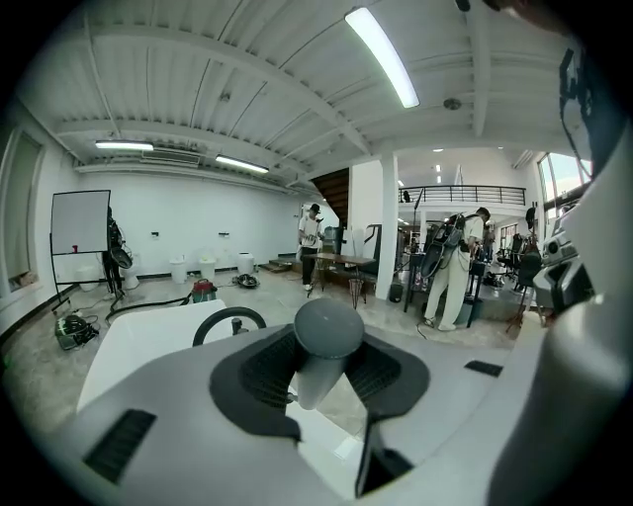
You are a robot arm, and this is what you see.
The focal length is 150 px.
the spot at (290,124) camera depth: 206 centimeters.
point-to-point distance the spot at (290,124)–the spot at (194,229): 342 centimeters.
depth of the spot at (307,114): 183 centimeters.
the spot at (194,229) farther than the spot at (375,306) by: 99 centimeters.
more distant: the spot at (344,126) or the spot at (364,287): The spot at (364,287).
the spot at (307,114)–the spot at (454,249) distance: 281 centimeters.
